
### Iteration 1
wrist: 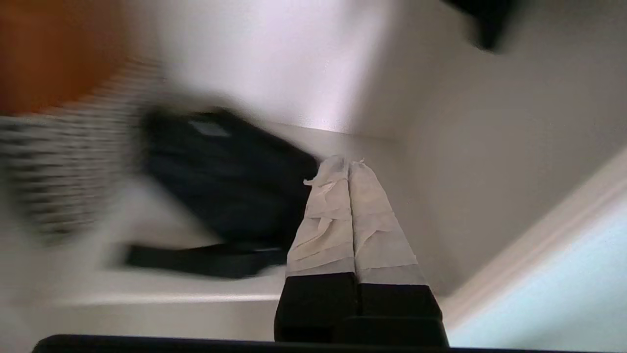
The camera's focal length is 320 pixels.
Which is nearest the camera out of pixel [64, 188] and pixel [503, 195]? pixel [64, 188]

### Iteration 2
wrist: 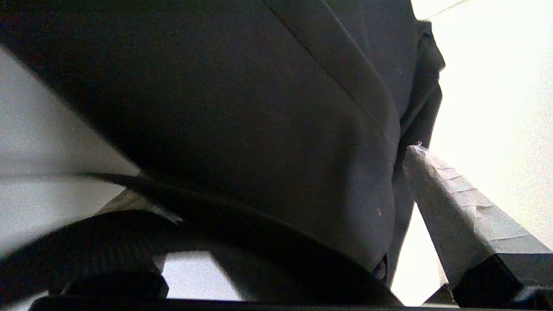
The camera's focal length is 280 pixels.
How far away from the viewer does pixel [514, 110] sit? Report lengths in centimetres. approx. 43.1 centimeters
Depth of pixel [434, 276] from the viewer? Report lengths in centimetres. approx. 39.7 centimeters
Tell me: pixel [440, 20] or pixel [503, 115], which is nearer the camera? pixel [503, 115]
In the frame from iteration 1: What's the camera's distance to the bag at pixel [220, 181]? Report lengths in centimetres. approx. 57.7 centimeters
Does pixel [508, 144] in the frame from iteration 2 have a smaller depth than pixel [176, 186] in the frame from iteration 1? yes

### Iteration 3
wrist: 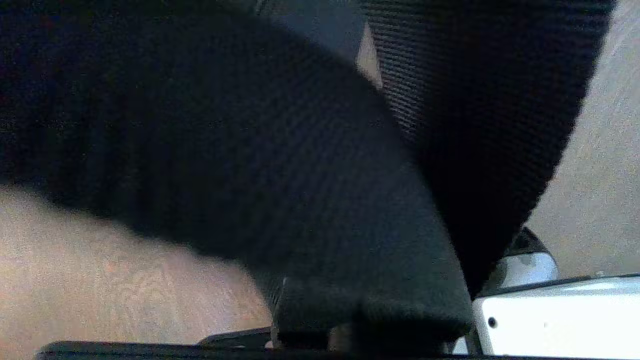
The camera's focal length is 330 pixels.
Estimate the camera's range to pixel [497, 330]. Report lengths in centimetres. approx. 41.8 centimeters
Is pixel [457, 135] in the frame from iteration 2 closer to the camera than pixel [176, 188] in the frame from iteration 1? yes
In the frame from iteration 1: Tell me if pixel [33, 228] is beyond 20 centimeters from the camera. yes
